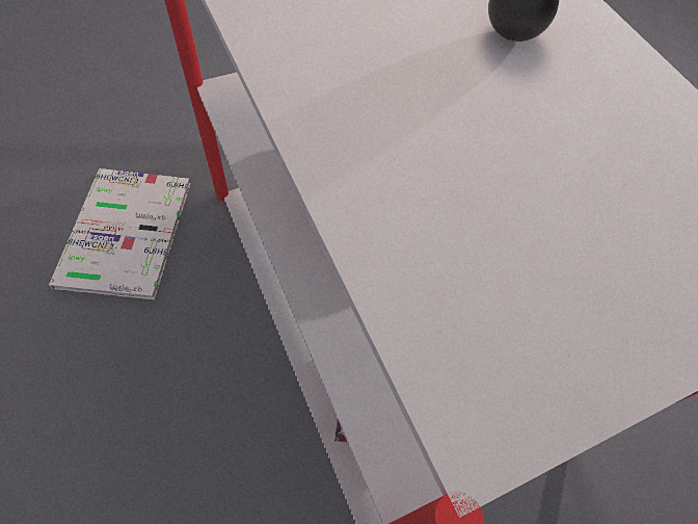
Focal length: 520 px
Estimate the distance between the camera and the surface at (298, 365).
about 64.6 cm
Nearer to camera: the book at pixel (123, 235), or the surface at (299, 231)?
the surface at (299, 231)
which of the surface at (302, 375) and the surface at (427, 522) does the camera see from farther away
the surface at (302, 375)
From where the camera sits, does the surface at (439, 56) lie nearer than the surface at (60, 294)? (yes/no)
yes
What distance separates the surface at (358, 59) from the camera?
about 32.3 cm
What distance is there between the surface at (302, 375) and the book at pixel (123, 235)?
about 31.9 cm
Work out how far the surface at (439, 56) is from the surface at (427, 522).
about 26.6 cm
